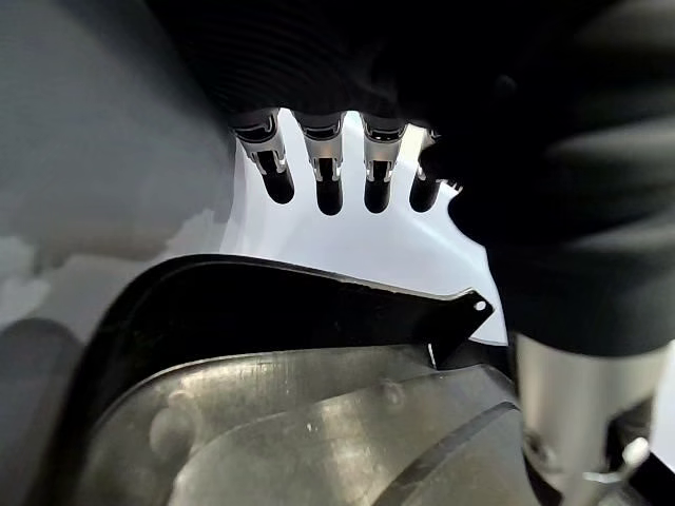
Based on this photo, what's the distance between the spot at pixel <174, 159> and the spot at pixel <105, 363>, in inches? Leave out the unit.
2.2
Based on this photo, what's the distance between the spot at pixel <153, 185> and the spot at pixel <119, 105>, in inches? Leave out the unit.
0.9
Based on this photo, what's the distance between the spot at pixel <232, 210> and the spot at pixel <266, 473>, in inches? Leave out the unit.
4.1
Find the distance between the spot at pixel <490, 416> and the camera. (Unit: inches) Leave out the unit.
6.1
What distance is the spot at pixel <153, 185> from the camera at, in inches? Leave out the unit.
3.4
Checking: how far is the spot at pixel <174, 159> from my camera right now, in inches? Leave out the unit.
3.7
